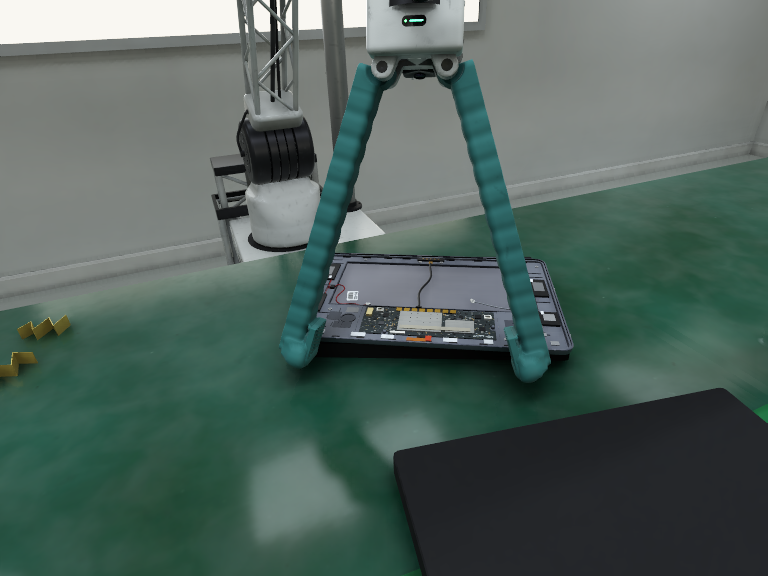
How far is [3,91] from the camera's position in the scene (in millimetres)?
1831

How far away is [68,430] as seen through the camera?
1.375ft

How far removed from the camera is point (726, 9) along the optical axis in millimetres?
3015

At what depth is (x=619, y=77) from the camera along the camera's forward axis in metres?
2.936

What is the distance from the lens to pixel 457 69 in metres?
0.374

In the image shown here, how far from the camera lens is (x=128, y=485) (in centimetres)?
36.7

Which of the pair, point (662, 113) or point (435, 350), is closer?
point (435, 350)

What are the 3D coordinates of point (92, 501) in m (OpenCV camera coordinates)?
(-0.222, 0.162, 0.356)

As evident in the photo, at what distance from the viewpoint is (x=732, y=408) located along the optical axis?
389 mm

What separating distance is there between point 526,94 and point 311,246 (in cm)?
271.0

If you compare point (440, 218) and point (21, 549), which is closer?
point (21, 549)

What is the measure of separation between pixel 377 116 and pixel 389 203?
49.0 cm

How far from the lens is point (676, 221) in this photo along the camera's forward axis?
773 mm

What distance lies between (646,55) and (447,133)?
1.442 m

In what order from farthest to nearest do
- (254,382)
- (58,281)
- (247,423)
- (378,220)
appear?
(378,220), (58,281), (254,382), (247,423)

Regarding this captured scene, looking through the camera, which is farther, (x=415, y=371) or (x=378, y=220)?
(x=378, y=220)

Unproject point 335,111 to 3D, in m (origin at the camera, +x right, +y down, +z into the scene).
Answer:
(-0.126, -0.458, 1.215)

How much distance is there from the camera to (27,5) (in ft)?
5.709

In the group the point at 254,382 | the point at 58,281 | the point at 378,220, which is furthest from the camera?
the point at 378,220

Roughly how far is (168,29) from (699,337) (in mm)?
2197

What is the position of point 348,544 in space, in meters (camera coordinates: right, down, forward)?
(-0.024, 0.176, 0.320)

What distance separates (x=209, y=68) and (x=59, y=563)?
7.099ft

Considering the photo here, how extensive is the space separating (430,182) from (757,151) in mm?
2868
